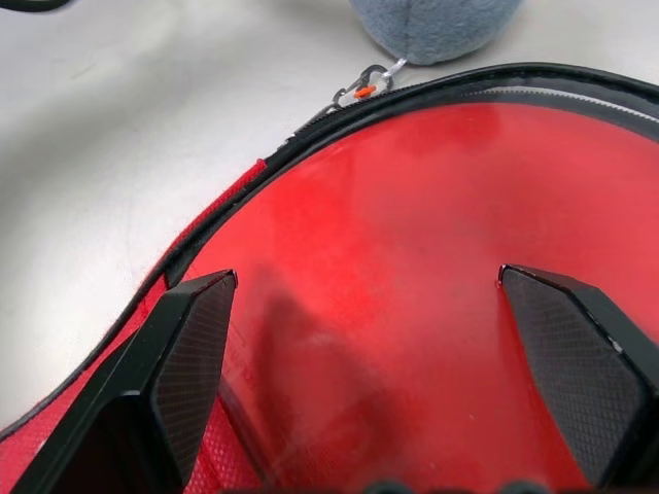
Operator: Farther one, the small clip or the point at x=316, y=399?
Robot: small clip
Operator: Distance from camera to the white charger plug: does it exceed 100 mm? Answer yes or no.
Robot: no white charger plug in this image
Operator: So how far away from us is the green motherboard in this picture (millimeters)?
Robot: not in frame
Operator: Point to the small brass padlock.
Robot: can't see any small brass padlock
